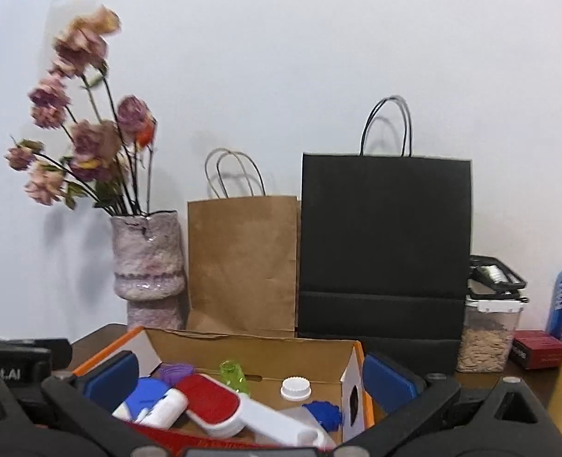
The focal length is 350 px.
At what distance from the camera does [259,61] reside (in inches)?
23.26

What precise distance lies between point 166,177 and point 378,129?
0.406 m

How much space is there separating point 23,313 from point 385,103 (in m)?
1.068

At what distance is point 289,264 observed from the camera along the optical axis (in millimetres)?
542

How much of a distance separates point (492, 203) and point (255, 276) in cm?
43.8

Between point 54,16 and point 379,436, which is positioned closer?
point 379,436

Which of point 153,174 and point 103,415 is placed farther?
point 153,174

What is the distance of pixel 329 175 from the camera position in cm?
48.4

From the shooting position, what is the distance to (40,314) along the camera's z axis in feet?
2.522

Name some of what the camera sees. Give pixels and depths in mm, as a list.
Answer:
- brush (209, 397): 336 mm
- red box (539, 349): 427 mm
- grain container (488, 337): 447 mm
- white cap (296, 387): 419 mm

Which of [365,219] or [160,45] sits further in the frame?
[160,45]

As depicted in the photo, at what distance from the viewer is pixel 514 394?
71 mm

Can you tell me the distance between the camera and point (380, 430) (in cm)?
6.2

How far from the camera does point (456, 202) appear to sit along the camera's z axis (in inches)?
17.28

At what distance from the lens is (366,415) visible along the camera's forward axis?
27.5 cm

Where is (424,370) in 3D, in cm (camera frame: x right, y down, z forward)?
(22.2, 20.7, 45.7)

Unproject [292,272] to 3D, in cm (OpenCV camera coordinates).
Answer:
(1.8, 6.8, 54.0)

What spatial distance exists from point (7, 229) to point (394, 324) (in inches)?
40.10
